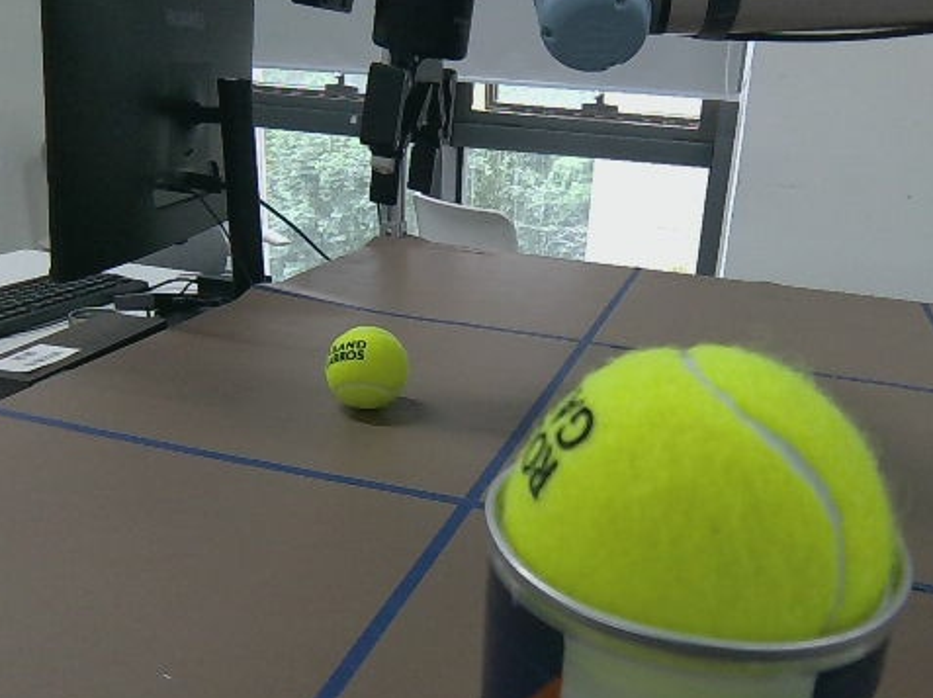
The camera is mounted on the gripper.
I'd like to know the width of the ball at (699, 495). about 64 mm
